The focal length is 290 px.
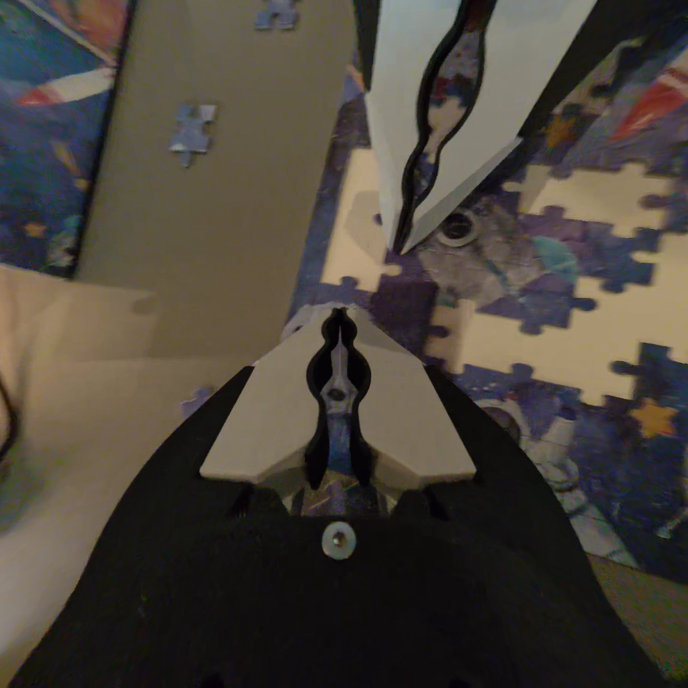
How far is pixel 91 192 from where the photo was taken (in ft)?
0.634

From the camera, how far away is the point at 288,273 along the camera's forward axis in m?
0.165

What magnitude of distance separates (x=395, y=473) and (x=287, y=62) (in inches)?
9.33

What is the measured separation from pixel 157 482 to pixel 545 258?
0.578 feet

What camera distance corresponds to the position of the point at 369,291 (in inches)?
6.13

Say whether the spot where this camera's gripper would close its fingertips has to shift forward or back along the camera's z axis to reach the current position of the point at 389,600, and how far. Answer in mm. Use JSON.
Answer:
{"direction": "back", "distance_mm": 109}

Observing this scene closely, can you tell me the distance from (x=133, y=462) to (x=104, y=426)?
2.9 cm

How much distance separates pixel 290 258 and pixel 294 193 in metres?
0.040

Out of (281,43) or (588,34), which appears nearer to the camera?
(588,34)

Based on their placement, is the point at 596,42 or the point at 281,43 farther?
the point at 281,43

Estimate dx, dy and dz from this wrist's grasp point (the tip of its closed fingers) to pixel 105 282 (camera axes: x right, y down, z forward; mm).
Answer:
(-153, -25, 32)

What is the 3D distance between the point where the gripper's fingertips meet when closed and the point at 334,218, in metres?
0.058

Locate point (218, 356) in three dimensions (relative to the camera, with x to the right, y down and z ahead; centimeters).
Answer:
(-7.2, 0.7, 16.7)

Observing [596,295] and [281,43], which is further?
[281,43]

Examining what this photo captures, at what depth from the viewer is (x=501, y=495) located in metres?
0.061

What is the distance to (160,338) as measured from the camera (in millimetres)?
174

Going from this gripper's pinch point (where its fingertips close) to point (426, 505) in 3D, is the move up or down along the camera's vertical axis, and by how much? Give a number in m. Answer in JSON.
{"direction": "down", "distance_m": 0.047}

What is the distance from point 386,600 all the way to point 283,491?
32mm

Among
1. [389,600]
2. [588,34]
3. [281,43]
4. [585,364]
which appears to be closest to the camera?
[389,600]

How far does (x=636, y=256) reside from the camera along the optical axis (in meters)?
0.136

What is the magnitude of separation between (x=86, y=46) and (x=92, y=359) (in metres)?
0.198

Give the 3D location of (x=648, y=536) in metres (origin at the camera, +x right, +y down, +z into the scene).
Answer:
(0.130, 0.082, 0.123)

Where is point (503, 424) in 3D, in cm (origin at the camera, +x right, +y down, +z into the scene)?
(7.6, 3.8, 13.8)

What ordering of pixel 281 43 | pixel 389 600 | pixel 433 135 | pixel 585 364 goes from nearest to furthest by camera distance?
pixel 389 600 → pixel 585 364 → pixel 433 135 → pixel 281 43

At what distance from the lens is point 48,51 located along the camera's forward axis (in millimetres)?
171

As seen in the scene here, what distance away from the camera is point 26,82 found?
0.541ft

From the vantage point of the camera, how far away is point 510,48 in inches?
3.46
